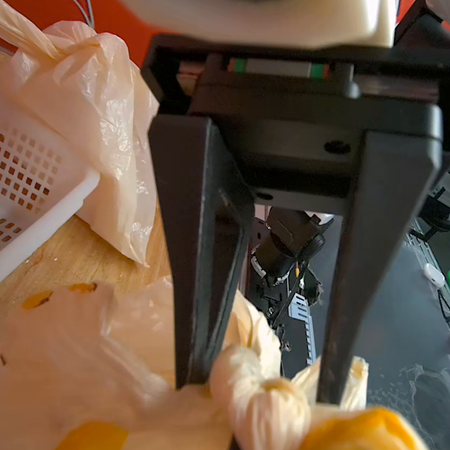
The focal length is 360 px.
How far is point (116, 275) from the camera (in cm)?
44.2
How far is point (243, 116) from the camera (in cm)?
10.2
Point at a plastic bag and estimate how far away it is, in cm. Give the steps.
Position in the image: (71, 76)
Edges: (28, 112), (126, 46)
Size in pixels = sqrt((126 - 28)^2 + (112 - 46)^2) = 118 px
Real size: about 12.5 cm
Distance from the camera = focal length * real size / size in pixels = 360 * 12.5 / 118 = 38.1 cm
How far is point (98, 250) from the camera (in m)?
0.451
